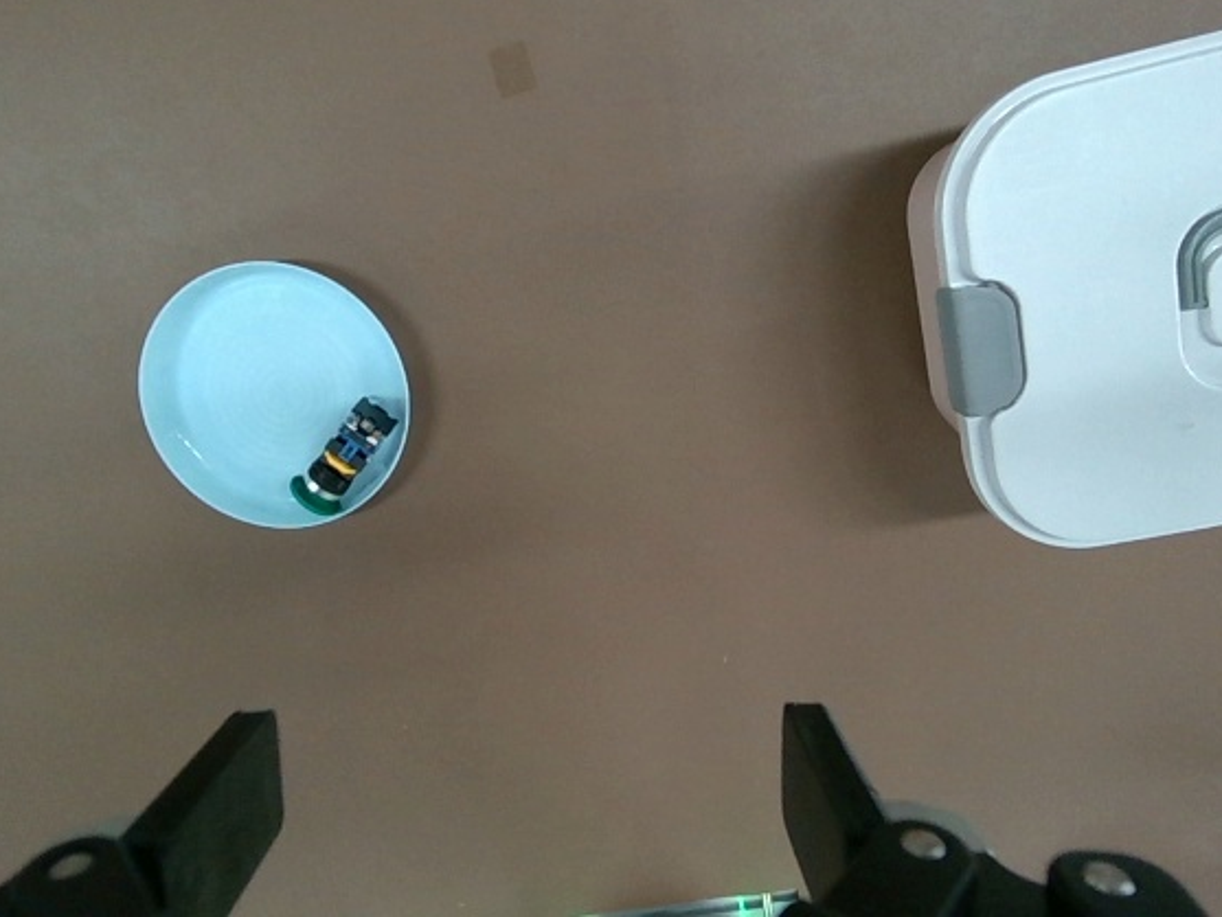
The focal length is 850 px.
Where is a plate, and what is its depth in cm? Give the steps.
Location: (264, 352)
Edges: (175, 296), (374, 494)
Apparent span = √((374 - 175)² + (494 - 296)²) = 281 px
Actual span ≈ 18.8 cm
Distance from the camera = focal length · actual span / apparent span = 850 · 18.8 / 281 = 56.9 cm
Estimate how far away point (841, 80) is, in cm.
52.8
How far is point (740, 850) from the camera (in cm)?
66.3
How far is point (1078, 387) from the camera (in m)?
0.414
